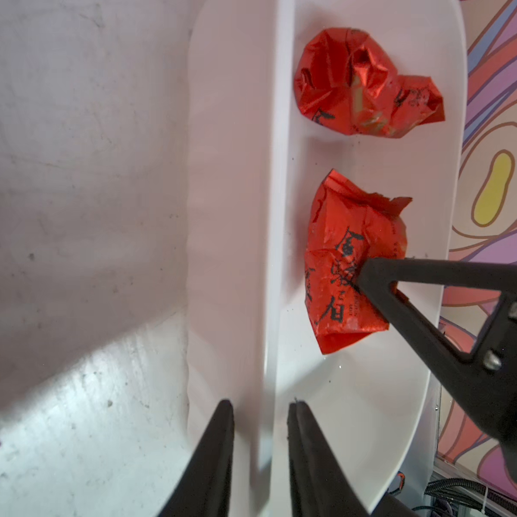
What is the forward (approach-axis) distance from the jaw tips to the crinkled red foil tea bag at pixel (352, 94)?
9.8 cm.
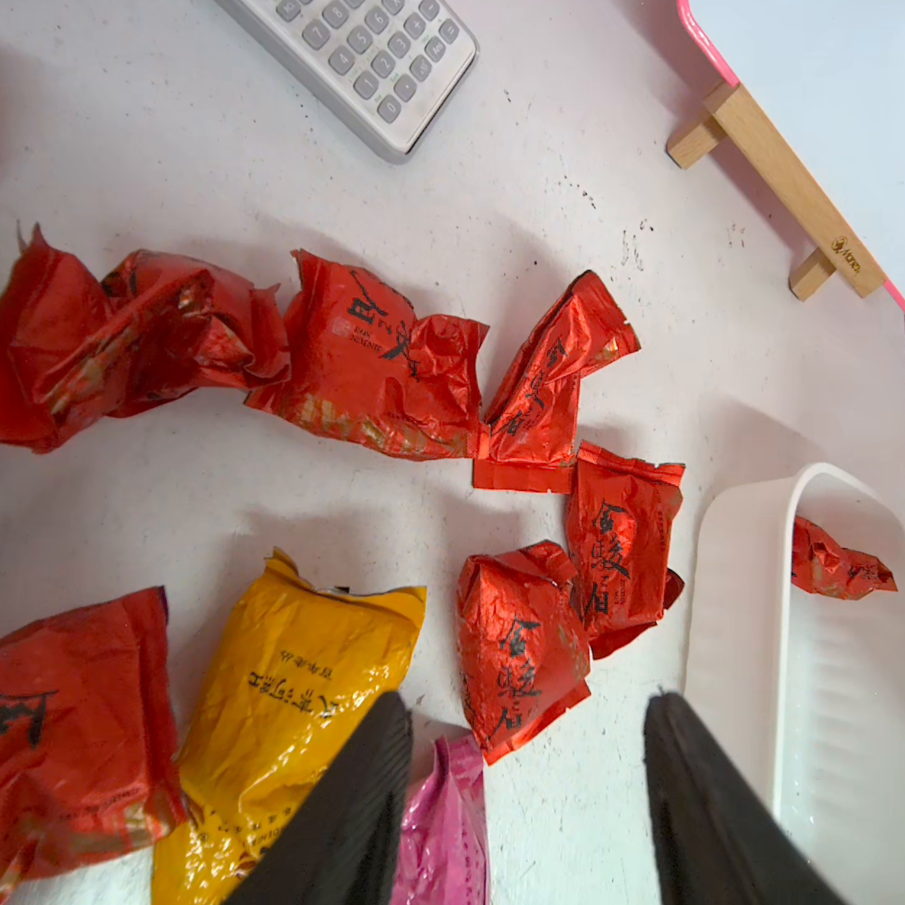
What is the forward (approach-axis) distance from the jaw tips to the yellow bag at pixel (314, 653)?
5.1 cm.
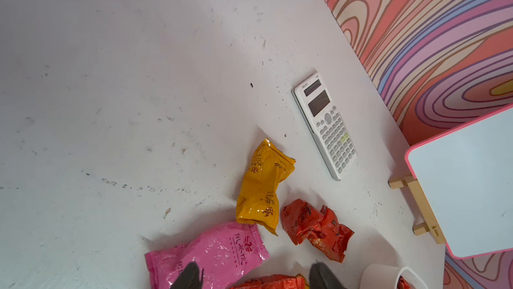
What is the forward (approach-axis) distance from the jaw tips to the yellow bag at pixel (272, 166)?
16.3 cm.
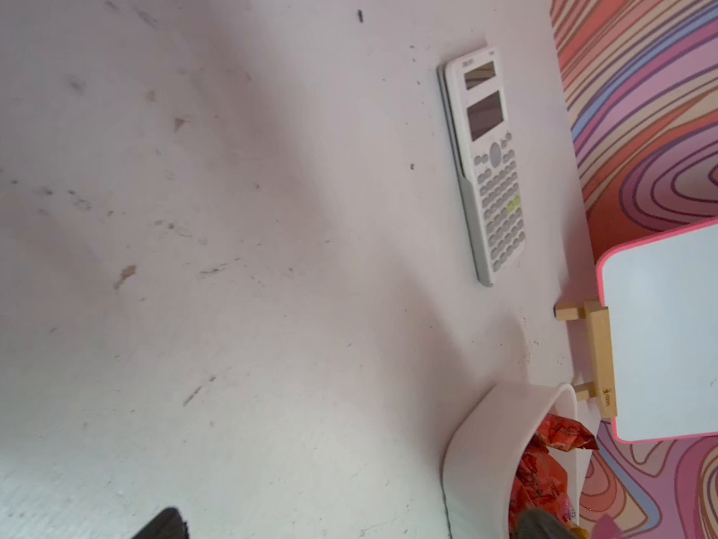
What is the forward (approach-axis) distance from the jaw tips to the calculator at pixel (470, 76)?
25.9 cm.
